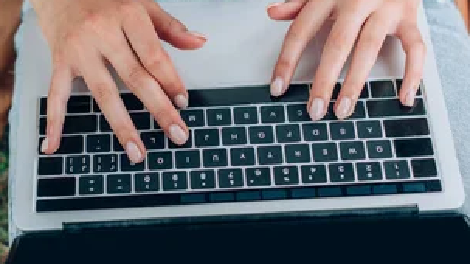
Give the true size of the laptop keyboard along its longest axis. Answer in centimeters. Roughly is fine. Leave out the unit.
27
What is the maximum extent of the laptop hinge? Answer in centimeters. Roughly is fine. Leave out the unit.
24
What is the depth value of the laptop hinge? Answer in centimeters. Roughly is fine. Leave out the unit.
71
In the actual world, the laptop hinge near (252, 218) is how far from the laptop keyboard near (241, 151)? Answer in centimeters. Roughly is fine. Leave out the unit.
5
